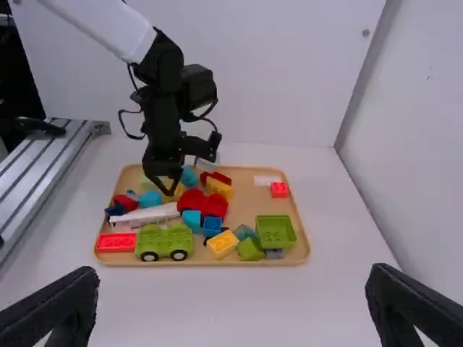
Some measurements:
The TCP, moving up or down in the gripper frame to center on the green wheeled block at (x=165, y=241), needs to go 23.7 centimeters down.
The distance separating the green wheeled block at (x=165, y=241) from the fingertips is 41.2 centimeters.
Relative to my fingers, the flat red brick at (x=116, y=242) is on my left.
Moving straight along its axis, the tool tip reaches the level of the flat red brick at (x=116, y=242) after 31.9 centimeters.
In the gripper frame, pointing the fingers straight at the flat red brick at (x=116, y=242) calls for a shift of 20.2 centimeters left and 24.3 centimeters down.
